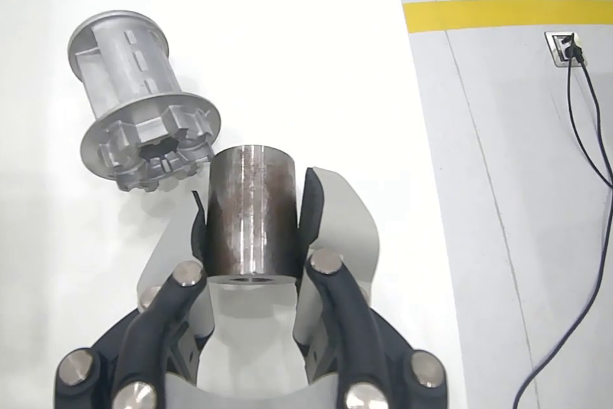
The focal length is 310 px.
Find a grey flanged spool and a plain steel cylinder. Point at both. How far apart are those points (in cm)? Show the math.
Grey flanged spool: at (153, 131), depth: about 11.3 cm
Plain steel cylinder: at (252, 207), depth: about 10.7 cm
Gap in the image plane: about 4.6 cm
Depth gap = 11.3 - 10.7 = 0.6 cm
Straight-line distance = sqrt(gap in the image plane^2 + depth gap^2) = sqrt(4.6^2 + 0.6^2) = 4.6 cm
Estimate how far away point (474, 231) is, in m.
0.753
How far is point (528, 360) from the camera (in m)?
0.680
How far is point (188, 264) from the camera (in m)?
0.088
